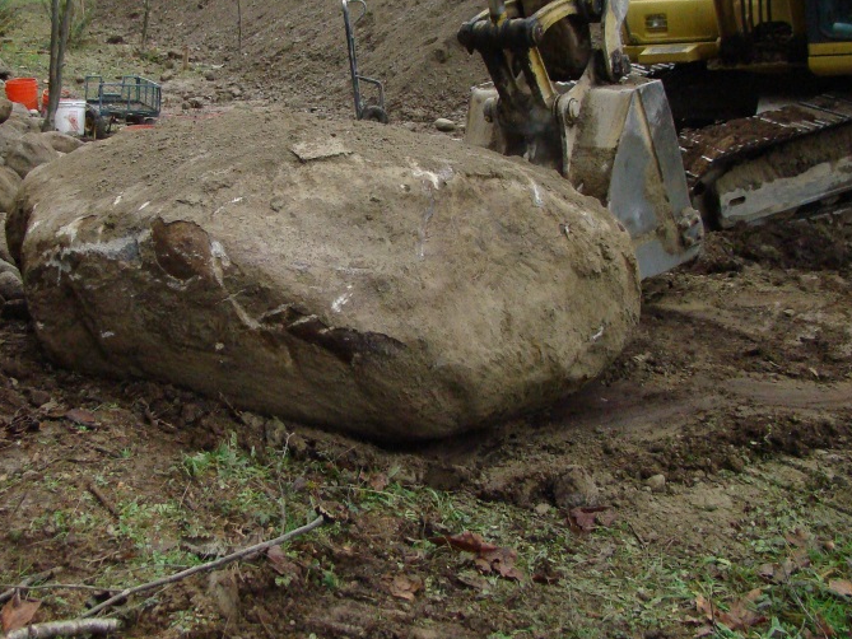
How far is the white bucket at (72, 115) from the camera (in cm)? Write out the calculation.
Edge pixels: (70, 98), (70, 136)
True span ~ 29.5 cm
Span in pixels = 136 - 98 = 38 px
Focal length ~ 1130 px
Distance from the camera = focal length * true span / span in pixels = 1130 * 29.5 / 38 = 877.2 cm
